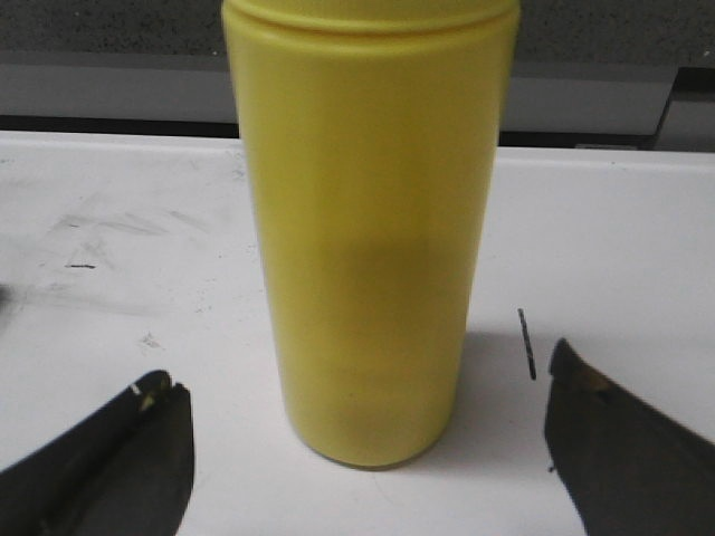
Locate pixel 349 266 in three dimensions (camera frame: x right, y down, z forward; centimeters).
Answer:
(-0.1, 0.3, 12.9)

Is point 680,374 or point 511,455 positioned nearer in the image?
point 511,455

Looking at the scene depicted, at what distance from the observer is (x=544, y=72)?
32.4 cm

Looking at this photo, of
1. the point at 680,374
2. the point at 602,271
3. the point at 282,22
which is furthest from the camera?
the point at 602,271

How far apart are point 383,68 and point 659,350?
186 mm

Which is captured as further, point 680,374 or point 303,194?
point 680,374

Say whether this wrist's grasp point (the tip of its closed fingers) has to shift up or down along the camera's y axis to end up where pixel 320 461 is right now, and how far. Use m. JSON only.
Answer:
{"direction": "down", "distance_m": 0.038}

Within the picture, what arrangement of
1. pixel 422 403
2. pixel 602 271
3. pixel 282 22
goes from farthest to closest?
pixel 602 271 → pixel 422 403 → pixel 282 22

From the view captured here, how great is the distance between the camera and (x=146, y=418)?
9.5 centimetres

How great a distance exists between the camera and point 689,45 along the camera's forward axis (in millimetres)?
293

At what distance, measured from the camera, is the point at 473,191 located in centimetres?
12.6

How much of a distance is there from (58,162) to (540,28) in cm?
29.3

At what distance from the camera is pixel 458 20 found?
0.097 meters

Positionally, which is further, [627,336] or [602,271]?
[602,271]

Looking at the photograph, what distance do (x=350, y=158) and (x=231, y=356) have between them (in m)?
0.138

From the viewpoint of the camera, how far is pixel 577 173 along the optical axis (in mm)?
327

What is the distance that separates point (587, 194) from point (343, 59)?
249mm

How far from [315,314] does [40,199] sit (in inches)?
9.56

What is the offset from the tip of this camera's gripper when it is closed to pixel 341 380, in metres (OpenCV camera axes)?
(-0.007, 0.004, 0.042)

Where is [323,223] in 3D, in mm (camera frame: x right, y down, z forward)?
(-7, -7, 122)

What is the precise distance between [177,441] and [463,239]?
0.254 ft

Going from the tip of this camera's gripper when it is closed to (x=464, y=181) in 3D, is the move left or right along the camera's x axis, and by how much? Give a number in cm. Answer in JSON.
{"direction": "right", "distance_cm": 2.1}

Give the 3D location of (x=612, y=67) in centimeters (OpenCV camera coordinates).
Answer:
(15.0, -10.9, 32.2)

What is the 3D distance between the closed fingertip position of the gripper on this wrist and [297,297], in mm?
38

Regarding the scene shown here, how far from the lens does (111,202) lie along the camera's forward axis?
0.310 m

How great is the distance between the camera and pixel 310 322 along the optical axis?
14.7 centimetres

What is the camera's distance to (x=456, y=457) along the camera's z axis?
187 millimetres
